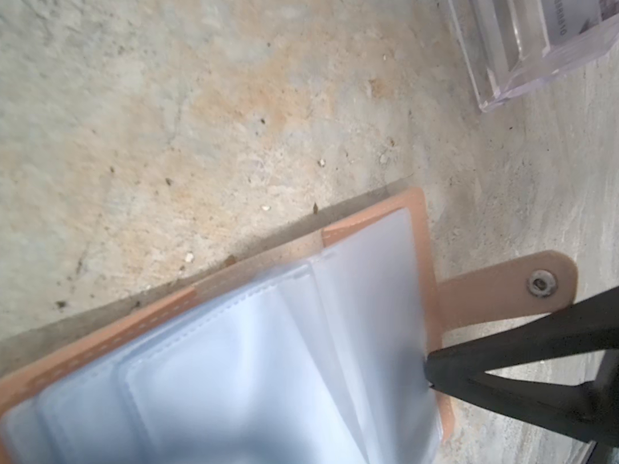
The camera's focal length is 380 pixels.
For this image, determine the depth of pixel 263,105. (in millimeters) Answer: 116
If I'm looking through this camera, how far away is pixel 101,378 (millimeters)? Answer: 77
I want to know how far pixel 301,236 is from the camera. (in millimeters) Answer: 121
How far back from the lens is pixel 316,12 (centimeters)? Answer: 13.5
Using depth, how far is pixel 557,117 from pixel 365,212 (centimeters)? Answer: 22.7
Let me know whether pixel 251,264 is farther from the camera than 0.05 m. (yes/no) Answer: yes
